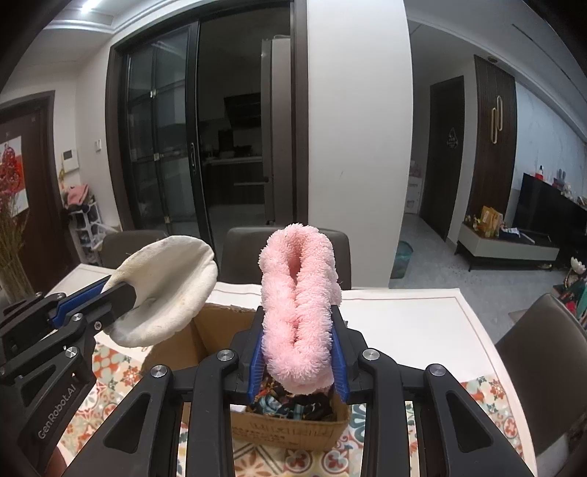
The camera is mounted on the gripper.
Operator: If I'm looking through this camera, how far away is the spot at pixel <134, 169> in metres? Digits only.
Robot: 1.38
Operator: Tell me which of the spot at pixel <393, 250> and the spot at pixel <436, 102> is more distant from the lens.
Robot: spot at pixel <436, 102>
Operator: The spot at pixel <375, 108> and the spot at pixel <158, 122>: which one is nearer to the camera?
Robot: spot at pixel <375, 108>
